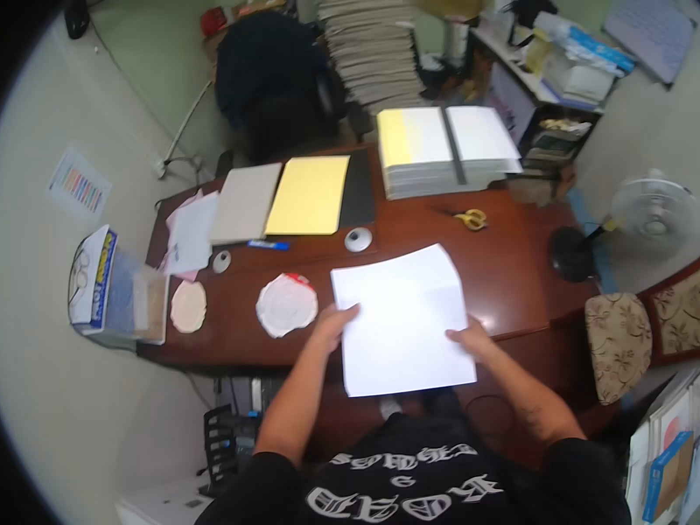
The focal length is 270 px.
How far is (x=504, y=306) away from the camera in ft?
1.940

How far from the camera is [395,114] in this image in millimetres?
648

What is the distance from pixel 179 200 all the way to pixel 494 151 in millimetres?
1138

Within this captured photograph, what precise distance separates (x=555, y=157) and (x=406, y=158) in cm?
135.0

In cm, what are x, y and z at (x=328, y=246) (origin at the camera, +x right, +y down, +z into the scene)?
(-6.0, -4.3, 73.6)

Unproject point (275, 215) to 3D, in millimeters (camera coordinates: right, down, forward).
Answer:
(-230, -141, 788)

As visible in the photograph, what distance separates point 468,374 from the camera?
1.568 ft

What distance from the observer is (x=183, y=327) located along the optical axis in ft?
2.354

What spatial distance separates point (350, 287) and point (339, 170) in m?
0.395

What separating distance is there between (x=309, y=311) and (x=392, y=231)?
29.7cm

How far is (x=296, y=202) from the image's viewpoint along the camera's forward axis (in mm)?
790

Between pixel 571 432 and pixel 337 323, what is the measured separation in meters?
0.481

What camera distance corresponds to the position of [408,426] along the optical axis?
0.484m

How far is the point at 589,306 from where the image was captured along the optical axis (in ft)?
2.435

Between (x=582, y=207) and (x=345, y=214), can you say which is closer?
(x=345, y=214)

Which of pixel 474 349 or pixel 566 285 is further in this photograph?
pixel 566 285

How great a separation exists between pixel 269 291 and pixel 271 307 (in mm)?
45

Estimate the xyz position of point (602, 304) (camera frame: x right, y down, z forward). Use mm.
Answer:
(1014, 168, 716)

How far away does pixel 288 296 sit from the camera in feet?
2.229

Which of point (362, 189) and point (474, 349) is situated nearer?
point (474, 349)

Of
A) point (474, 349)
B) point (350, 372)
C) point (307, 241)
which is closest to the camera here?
point (474, 349)

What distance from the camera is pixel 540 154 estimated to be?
4.102 feet

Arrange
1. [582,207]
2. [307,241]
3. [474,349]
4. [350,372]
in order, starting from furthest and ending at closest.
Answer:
[582,207] → [307,241] → [350,372] → [474,349]
